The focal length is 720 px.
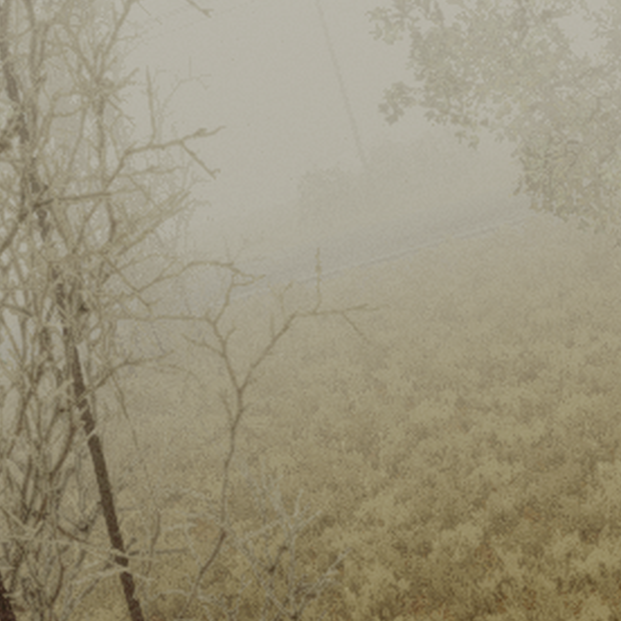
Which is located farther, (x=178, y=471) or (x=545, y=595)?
(x=178, y=471)

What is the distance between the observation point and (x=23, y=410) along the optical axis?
4559mm

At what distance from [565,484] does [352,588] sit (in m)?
2.54

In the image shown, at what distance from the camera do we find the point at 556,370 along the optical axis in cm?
1035

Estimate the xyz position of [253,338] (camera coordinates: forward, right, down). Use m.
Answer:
(17.69, -1.23, 0.68)

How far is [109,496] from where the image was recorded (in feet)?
17.4

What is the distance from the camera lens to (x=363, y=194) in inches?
1376

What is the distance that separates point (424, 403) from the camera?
10.6m

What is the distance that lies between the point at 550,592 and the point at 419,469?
132 inches

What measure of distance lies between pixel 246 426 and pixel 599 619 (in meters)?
8.29

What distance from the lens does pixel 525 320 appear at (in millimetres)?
13435

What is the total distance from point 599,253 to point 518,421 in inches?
291

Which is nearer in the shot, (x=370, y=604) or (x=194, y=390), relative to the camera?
(x=370, y=604)

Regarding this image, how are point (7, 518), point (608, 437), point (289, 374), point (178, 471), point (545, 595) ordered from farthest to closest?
point (289, 374) → point (178, 471) → point (608, 437) → point (545, 595) → point (7, 518)

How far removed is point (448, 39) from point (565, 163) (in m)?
3.80

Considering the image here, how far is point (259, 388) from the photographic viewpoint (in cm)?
1370

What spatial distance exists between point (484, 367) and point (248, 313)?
383 inches

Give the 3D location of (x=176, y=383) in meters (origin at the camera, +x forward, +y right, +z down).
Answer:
(16.31, -2.73, 1.58)

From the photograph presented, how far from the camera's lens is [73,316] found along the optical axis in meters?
4.46

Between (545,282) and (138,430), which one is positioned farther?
(545,282)

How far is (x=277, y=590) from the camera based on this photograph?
788cm

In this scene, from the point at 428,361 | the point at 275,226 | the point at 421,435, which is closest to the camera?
the point at 421,435
